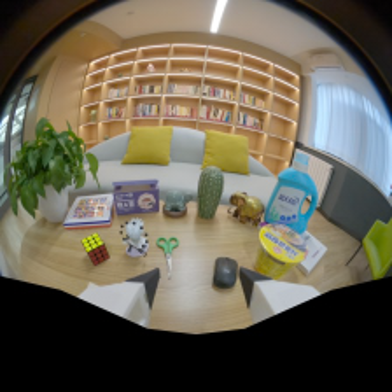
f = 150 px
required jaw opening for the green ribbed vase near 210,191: 8 centimeters
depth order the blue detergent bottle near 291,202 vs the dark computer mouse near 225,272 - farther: the blue detergent bottle
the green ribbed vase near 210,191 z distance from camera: 50 centimeters
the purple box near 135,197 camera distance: 51 centimeters
